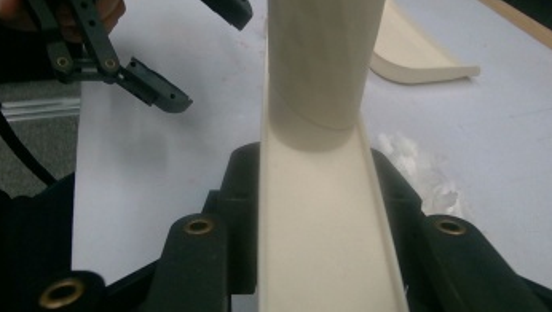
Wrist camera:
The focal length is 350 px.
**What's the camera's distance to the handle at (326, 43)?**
7.4 centimetres

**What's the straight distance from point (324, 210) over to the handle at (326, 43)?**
3.7 centimetres

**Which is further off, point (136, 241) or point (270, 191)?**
Point (136, 241)

